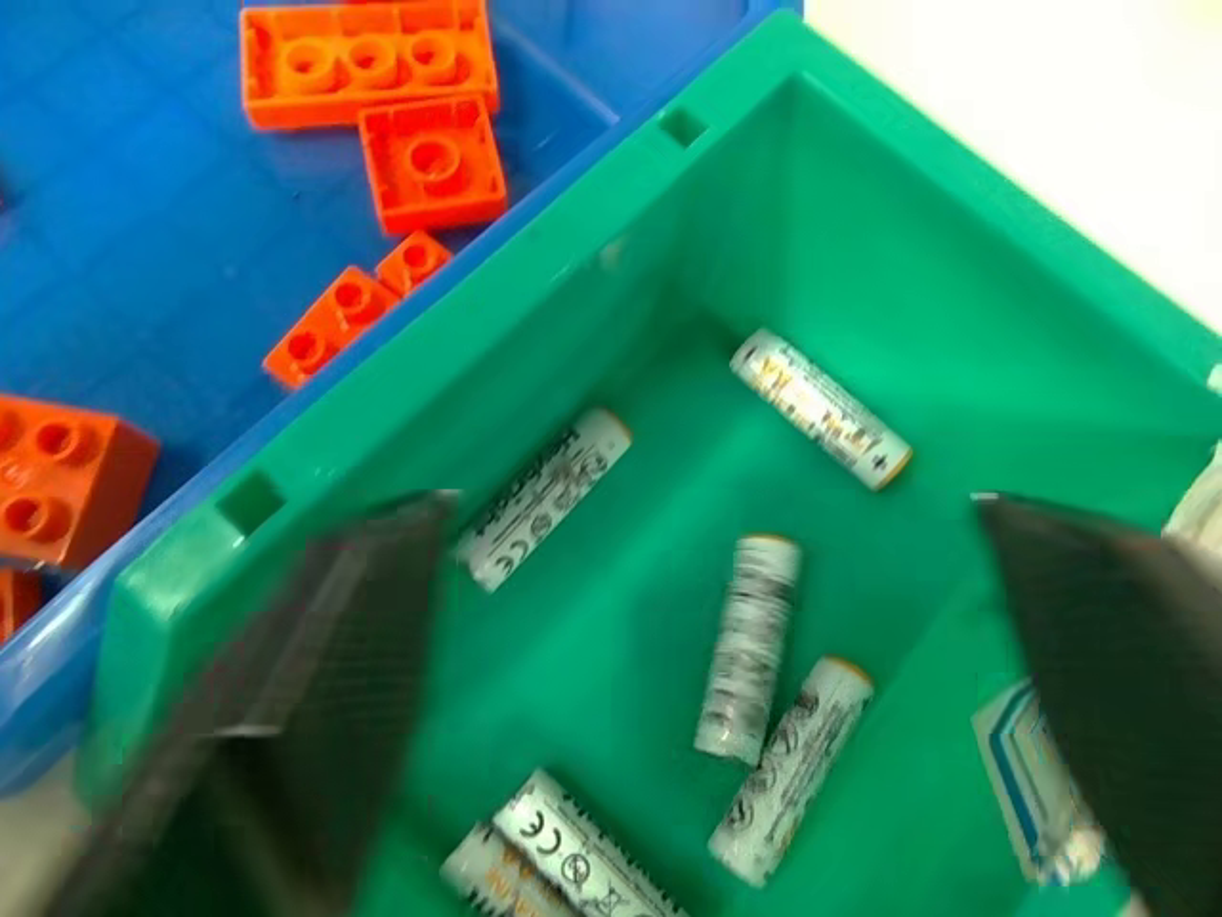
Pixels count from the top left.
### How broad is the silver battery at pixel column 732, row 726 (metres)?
0.015

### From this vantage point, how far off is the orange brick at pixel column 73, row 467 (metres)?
0.151

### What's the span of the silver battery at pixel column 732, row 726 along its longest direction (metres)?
0.053

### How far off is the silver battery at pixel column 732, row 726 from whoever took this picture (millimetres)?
169

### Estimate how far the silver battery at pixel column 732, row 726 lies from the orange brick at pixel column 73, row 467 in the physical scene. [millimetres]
149

